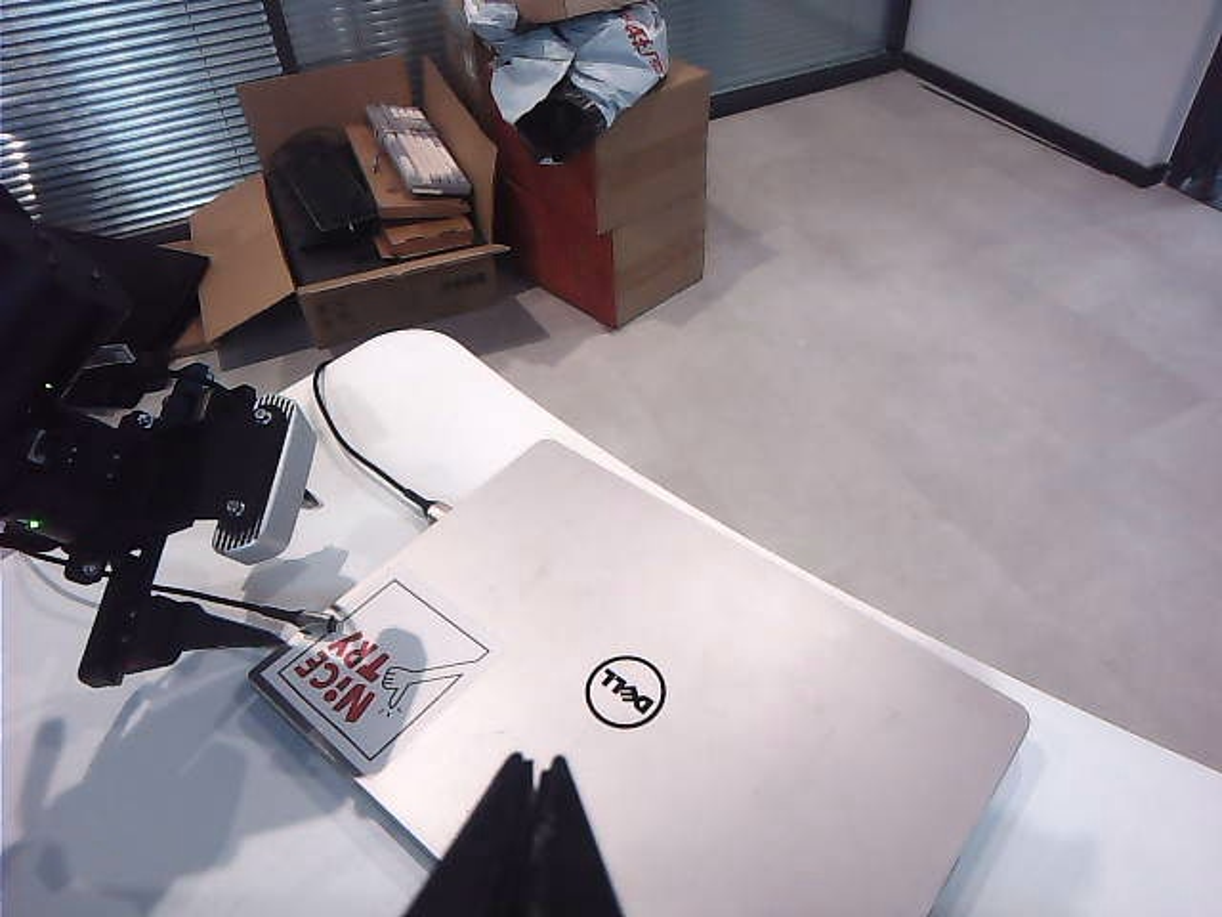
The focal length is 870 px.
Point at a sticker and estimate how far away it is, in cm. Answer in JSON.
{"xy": [367, 682], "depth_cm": 44.4}
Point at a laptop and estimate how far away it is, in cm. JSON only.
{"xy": [774, 755], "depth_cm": 40.9}
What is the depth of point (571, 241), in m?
1.80
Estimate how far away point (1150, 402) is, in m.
1.64
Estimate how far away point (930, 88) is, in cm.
272.4
